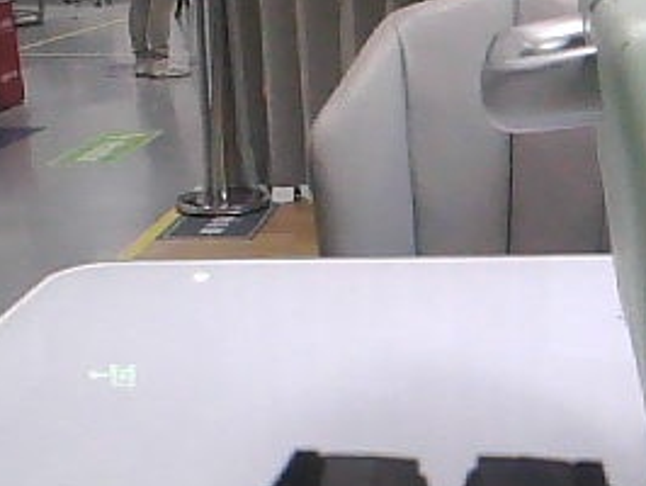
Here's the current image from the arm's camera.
Camera distance of point column 508, row 207, in mm? No need to be exact.
1508 millimeters.
Camera distance of point column 508, row 275, in mm? No need to be exact.
905 millimeters.
Camera distance of point column 399, row 324, in mm? No need to be exact.
813 millimeters.
Camera distance of point column 197, row 377, in mm? No need to be exact.
742 millimeters.
Camera distance of point column 168, row 421, in mm? No need to be exact.
680 millimeters.
Camera distance of point column 571, row 91, in mm? No need to be exact.
354 millimeters.
Judge whether point column 467, row 205 lies more than 2100 millimeters away from the camera. (yes/no)
no
Kindly provide the distance between point column 399, row 324 and point column 168, row 421. Report lengths in mm. No need to be exact.
Around 196 millimeters, point to point.
